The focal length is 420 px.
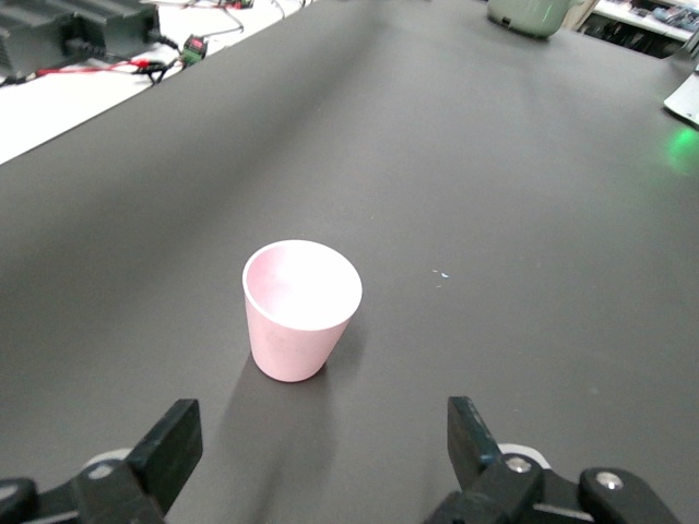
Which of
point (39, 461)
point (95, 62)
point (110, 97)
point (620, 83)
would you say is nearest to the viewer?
point (39, 461)

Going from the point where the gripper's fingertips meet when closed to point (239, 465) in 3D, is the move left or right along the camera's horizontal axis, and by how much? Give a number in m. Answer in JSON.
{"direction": "left", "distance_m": 0.060}

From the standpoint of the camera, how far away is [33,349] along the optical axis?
0.931 ft

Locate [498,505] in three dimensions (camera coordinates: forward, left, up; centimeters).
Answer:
(8.6, -3.0, -4.9)

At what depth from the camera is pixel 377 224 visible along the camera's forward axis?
0.465 m

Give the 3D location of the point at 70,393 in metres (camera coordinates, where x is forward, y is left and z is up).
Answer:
(0.269, 0.181, -0.081)

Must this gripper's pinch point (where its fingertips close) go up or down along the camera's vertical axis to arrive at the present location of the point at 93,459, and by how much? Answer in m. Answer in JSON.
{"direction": "down", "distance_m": 0.051}

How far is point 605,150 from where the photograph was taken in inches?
30.47

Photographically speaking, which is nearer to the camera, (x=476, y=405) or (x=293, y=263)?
(x=293, y=263)

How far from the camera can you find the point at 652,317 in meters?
0.455

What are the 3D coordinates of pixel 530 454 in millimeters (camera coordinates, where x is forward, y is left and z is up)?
(309, -130, -138)

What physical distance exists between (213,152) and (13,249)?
226 millimetres

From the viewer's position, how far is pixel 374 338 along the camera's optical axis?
0.355m

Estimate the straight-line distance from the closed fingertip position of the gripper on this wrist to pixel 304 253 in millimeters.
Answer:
155

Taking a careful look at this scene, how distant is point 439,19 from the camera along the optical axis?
1207mm

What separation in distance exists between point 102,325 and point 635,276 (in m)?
0.558

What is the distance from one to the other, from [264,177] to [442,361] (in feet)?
0.928

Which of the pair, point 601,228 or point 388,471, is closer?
point 388,471

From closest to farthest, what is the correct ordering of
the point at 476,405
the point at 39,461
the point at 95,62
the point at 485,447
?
the point at 485,447 → the point at 39,461 → the point at 476,405 → the point at 95,62

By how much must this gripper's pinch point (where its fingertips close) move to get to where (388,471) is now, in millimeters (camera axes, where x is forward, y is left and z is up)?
(114, -34, -73)

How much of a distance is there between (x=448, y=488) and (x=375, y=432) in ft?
0.194

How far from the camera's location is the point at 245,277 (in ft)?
0.863

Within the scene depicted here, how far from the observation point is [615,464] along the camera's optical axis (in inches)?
12.52

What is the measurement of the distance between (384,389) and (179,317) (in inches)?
6.62

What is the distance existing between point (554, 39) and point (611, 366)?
1355 millimetres

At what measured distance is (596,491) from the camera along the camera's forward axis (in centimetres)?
9.3
